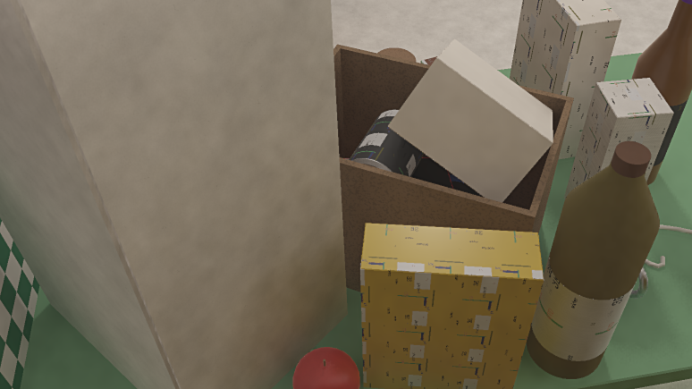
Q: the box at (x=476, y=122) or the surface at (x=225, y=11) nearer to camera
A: The surface at (x=225, y=11).
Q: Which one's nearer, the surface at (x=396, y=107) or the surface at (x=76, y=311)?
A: The surface at (x=76, y=311).
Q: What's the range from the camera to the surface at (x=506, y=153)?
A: 27.1 inches.
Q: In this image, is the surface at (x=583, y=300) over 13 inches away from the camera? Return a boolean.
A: True
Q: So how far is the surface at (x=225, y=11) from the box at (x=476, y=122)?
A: 12.3 inches.
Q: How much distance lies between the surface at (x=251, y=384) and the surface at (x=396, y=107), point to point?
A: 15.4 inches.
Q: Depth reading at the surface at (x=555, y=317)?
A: 28.3 inches.
